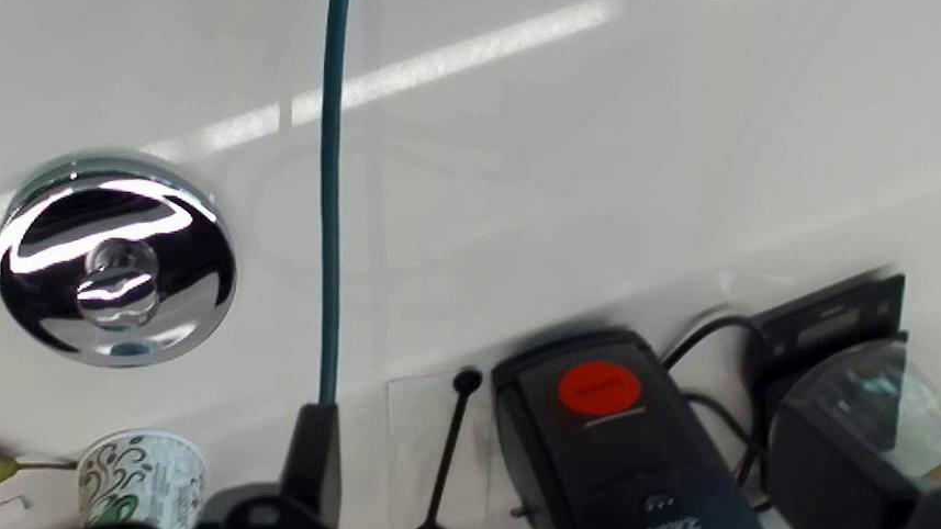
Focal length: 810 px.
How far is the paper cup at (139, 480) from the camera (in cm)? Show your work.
Actual span ≈ 8.0 cm
Edges: (78, 470), (204, 492)
Span in pixels = √((204 - 78)² + (492 - 470)²) = 128 px
Depth = focal length × actual span / span in pixels = 810 × 8.0 / 128 = 50.6 cm
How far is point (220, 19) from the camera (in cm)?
40.4
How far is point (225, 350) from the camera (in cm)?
51.7
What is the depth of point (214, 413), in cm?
54.2
